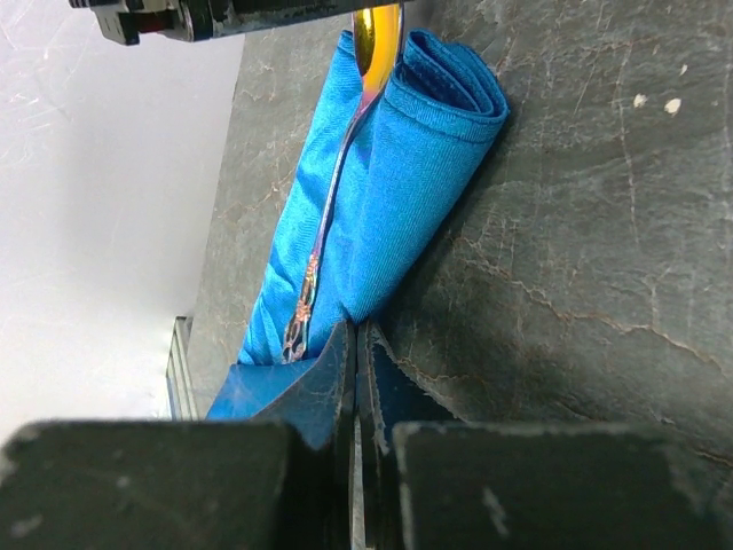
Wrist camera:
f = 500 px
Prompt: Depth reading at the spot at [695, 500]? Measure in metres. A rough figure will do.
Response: 0.03 m

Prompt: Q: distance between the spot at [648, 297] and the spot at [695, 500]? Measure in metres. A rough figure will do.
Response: 0.07 m

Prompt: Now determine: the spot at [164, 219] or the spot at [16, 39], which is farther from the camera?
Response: the spot at [164, 219]

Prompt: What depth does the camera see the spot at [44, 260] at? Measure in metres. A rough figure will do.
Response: 0.49 m

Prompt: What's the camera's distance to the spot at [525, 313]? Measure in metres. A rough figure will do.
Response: 0.12 m

